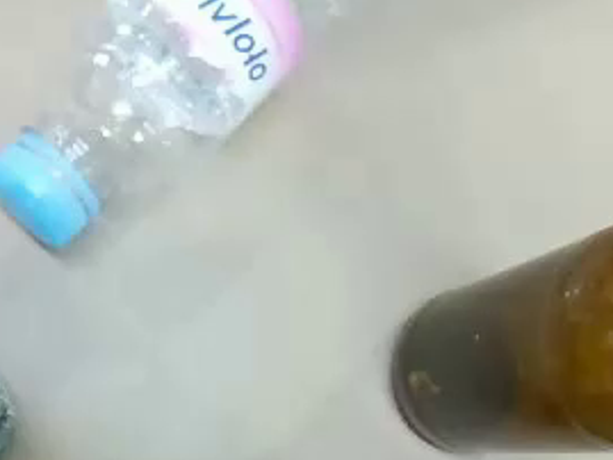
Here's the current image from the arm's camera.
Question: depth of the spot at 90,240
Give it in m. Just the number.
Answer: 0.251

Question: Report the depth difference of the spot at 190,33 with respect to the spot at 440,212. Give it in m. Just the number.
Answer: -0.064

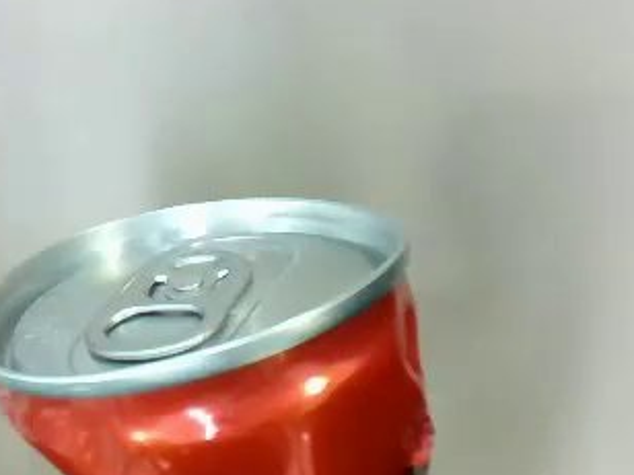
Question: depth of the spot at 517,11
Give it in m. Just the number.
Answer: 0.199

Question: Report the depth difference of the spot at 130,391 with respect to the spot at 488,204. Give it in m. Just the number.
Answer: -0.113

